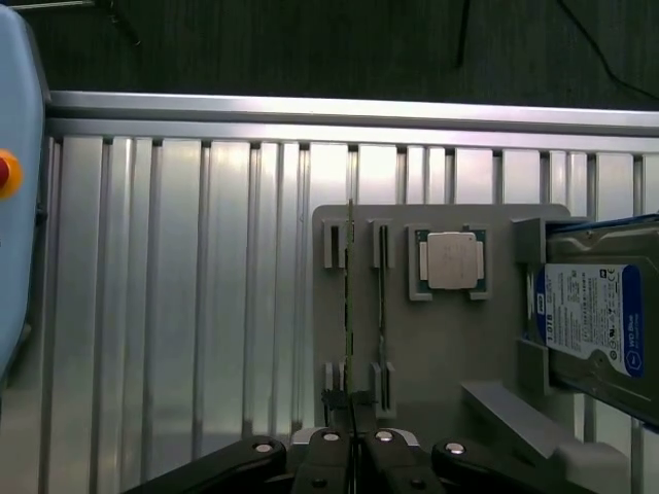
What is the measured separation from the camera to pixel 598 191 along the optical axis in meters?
0.335

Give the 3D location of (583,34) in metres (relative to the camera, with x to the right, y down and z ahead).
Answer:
(0.784, -0.670, 1.234)

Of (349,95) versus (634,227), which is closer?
(634,227)

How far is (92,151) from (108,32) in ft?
3.644

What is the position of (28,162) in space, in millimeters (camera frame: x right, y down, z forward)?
(-214, -64, 285)

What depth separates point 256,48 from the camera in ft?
3.867

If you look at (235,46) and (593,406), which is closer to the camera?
(593,406)

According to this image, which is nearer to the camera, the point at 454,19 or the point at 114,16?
the point at 114,16

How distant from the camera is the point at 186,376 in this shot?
1.051ft

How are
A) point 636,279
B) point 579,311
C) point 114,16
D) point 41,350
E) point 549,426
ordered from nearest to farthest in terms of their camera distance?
point 636,279, point 549,426, point 579,311, point 41,350, point 114,16

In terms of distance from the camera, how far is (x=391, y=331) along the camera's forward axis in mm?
318

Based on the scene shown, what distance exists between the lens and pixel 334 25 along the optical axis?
1191mm

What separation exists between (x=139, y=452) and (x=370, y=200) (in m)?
0.272

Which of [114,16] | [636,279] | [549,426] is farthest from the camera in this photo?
[114,16]

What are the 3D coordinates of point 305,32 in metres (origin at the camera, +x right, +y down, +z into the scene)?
(-0.069, -0.647, 1.186)

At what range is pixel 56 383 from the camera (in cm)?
31.7

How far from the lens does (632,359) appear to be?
0.695ft

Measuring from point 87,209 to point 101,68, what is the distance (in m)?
1.081

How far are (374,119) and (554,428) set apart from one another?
0.251 metres

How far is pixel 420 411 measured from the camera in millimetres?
317

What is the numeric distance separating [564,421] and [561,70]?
1.249m

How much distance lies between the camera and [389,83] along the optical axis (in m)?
1.191

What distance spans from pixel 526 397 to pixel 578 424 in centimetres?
5.4
